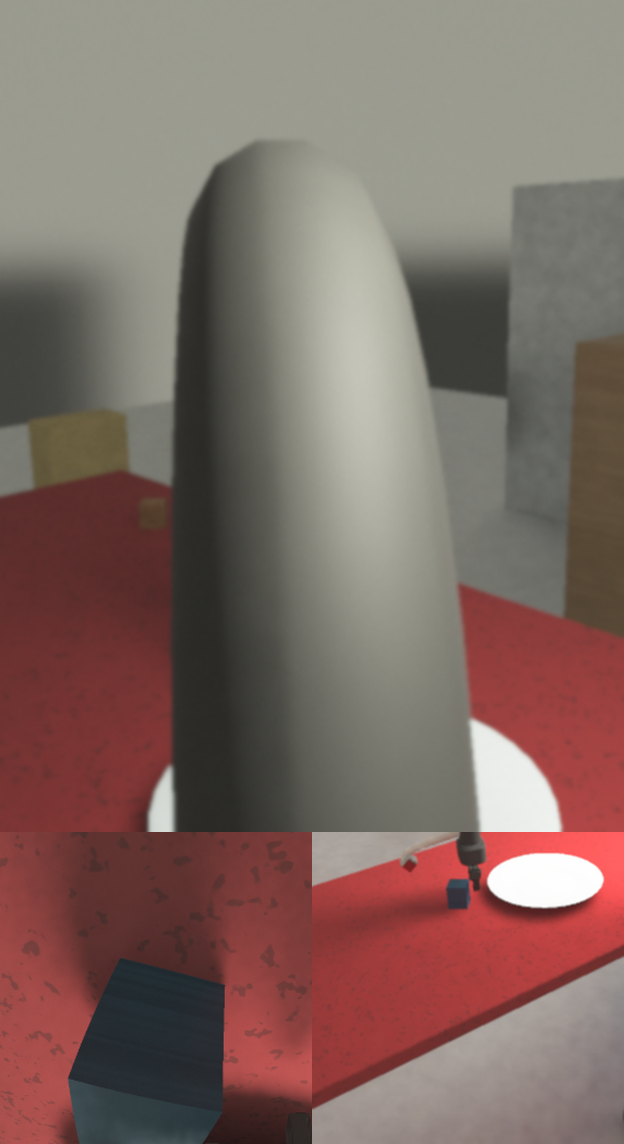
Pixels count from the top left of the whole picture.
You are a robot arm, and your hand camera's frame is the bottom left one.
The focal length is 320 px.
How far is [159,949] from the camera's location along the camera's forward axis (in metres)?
0.100

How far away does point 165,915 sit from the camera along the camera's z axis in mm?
92

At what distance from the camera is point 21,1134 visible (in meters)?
0.224

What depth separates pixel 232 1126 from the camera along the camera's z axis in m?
0.162

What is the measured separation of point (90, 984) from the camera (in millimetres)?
114

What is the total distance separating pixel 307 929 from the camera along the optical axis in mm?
85

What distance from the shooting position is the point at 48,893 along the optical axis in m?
0.094

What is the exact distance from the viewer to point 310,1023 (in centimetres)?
10.7
